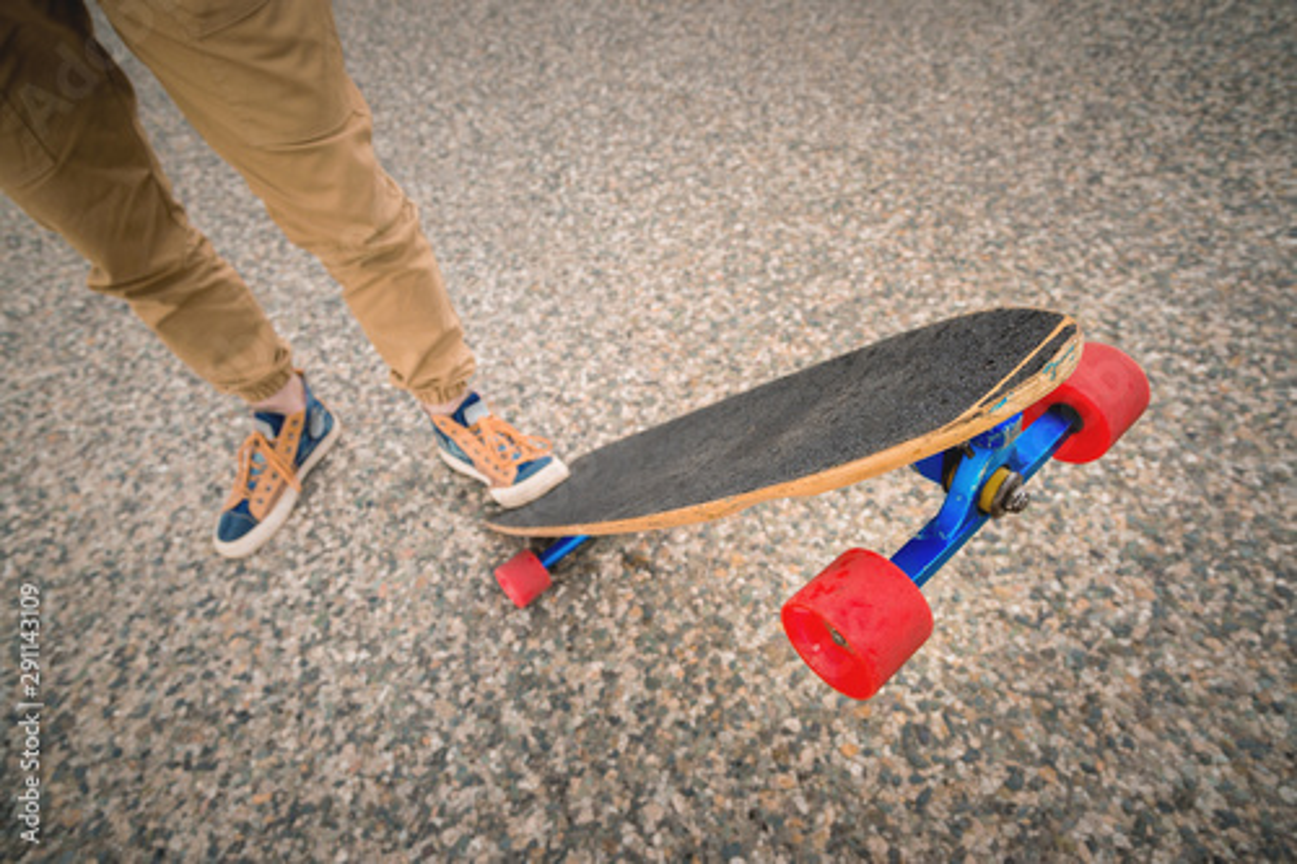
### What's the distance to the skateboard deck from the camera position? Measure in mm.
684 mm

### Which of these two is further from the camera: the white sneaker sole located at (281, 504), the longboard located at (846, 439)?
The white sneaker sole

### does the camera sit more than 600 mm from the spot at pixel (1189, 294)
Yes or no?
Yes

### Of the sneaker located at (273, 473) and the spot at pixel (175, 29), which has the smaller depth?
The spot at pixel (175, 29)

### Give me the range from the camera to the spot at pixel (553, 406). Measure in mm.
1170 mm

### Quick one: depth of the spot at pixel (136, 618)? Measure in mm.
1001 mm

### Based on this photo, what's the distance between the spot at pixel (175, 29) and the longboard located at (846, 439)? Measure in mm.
688 mm

